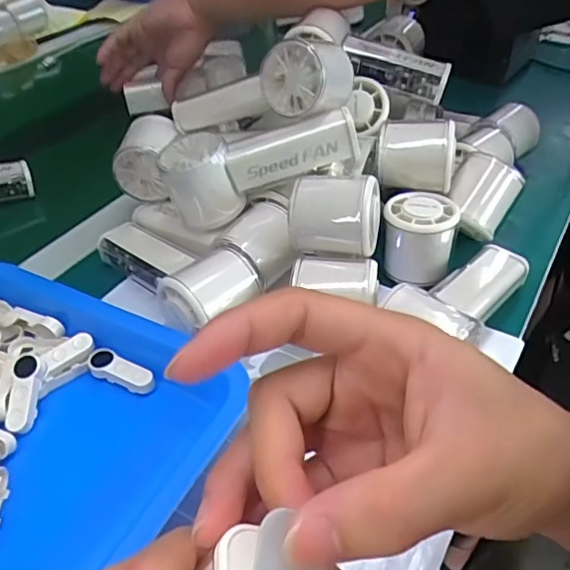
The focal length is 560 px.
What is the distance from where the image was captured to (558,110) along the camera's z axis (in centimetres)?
72.2

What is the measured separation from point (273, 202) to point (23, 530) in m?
0.282

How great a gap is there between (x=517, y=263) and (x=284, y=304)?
32.2 cm

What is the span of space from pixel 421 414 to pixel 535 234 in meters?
0.393

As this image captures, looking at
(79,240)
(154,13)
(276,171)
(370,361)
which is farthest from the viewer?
(154,13)

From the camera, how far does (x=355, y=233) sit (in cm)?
39.1

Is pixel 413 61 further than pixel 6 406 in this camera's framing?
Yes

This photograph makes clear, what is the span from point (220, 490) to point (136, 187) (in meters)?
0.375

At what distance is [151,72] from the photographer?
0.728 metres

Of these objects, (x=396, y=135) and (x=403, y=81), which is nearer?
(x=396, y=135)

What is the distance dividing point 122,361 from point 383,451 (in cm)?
23.3

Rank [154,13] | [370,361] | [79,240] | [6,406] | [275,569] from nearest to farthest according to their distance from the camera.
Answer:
[275,569] → [370,361] → [6,406] → [79,240] → [154,13]

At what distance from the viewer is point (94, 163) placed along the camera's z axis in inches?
24.13

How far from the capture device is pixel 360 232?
1.271 ft

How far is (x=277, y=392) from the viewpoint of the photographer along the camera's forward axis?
0.180 meters

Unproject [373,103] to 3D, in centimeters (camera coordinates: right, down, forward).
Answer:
(8.0, -16.4, 50.7)

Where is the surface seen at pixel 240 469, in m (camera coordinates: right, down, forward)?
(-0.014, 0.059, 0.179)

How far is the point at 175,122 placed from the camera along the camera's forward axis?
491 mm

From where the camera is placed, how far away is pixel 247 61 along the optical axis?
717 millimetres

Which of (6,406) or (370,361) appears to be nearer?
(370,361)

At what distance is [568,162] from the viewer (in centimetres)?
64.0

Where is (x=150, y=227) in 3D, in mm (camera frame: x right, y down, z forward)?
(-116, -49, 485)

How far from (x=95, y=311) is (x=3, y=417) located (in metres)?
0.089
